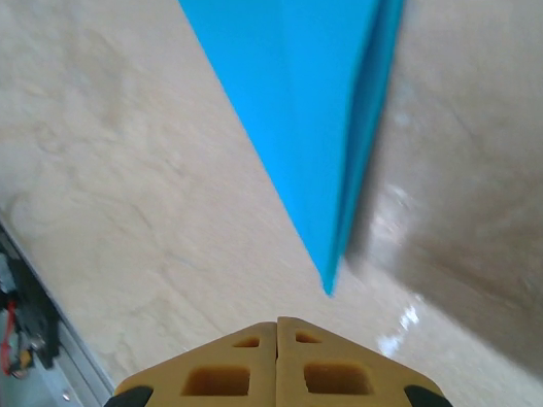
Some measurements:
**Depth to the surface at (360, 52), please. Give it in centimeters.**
About 9.5 centimeters.

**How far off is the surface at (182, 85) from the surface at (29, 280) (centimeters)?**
About 28.7 centimeters.

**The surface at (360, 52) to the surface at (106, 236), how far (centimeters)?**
About 18.3 centimeters.

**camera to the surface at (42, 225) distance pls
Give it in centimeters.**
About 30.7 centimeters.

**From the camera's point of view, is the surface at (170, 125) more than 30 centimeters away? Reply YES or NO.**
NO.

